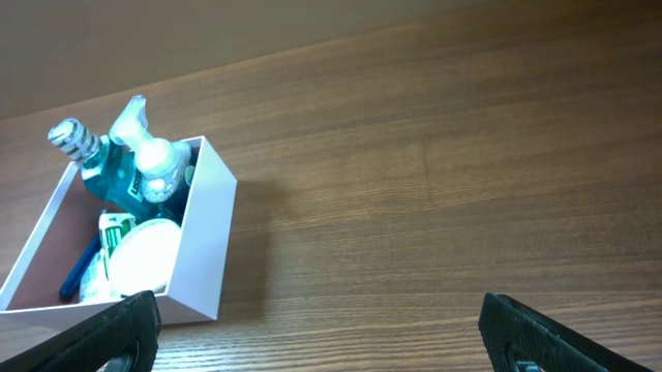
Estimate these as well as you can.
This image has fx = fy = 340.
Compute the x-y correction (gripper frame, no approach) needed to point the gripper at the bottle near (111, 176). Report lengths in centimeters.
left by 22.5 and down by 6.3
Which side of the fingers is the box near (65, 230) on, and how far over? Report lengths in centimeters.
left by 31.8
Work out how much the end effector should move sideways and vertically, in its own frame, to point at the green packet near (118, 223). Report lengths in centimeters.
left by 25.8 and down by 14.1
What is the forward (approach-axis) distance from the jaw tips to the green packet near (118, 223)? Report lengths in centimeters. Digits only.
27.7
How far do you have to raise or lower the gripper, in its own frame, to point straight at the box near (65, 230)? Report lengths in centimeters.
down by 14.6
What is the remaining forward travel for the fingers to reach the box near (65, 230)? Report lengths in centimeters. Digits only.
26.7
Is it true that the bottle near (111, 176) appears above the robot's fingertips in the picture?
yes
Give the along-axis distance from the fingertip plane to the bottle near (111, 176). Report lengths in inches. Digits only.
9.6
